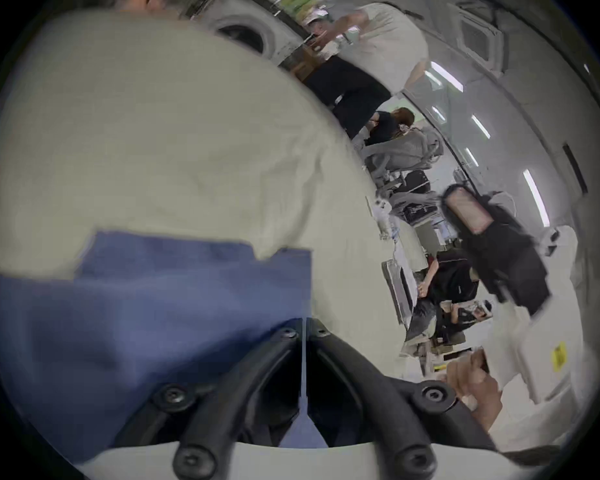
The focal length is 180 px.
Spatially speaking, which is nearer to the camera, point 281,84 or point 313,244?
point 313,244

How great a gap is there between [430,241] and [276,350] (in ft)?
11.312

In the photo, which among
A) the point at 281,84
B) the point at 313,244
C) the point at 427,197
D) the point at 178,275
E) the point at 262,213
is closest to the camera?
the point at 178,275

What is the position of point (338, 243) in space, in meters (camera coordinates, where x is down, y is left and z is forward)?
(0.006, -0.059, 0.279)

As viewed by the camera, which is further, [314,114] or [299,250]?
[314,114]

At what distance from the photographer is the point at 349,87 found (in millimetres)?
810

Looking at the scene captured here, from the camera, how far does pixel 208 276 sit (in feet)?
0.366

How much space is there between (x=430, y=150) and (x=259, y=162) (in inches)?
53.88

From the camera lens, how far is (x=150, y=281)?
8.3 cm

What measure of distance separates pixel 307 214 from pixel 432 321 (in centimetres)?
140.9

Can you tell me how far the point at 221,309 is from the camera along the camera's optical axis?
0.351 ft

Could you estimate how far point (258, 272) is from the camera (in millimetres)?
142

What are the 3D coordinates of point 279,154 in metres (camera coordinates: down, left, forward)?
(-0.127, 0.031, 0.253)

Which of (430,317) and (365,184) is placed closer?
(365,184)

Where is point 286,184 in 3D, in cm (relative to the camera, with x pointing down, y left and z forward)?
(-7.4, 1.7, 23.7)

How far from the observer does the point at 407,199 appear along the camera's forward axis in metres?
1.848

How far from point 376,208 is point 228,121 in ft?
1.543

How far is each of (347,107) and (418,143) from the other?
553 mm

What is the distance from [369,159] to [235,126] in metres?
1.362

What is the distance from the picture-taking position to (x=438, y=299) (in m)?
1.016

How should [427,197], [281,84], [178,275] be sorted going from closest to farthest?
[178,275], [281,84], [427,197]

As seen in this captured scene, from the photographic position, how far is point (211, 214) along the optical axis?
5.52 inches

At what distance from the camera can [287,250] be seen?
0.191 m
